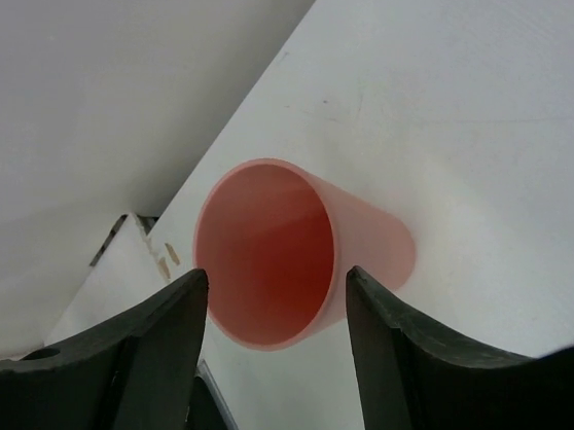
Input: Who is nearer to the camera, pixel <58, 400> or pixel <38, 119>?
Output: pixel <58, 400>
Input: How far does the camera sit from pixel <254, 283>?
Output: 21.3 cm
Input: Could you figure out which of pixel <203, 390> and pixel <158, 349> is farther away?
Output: pixel <203, 390>
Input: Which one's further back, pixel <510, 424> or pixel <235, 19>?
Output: pixel <235, 19>
